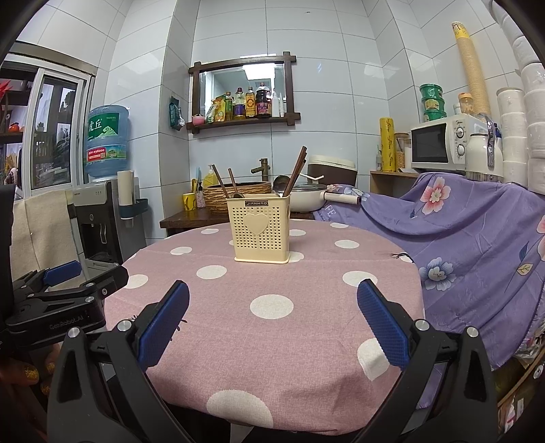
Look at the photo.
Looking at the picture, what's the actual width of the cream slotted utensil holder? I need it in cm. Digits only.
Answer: 13.5
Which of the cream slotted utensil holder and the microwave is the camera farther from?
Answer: microwave
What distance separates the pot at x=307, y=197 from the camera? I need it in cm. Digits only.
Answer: 96.1
